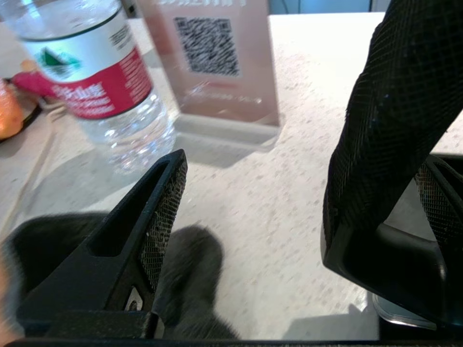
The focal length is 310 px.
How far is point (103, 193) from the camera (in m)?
0.252
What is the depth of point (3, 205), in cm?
25.0
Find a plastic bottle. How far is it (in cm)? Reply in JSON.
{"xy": [73, 33], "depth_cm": 17.5}
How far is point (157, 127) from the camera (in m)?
0.253
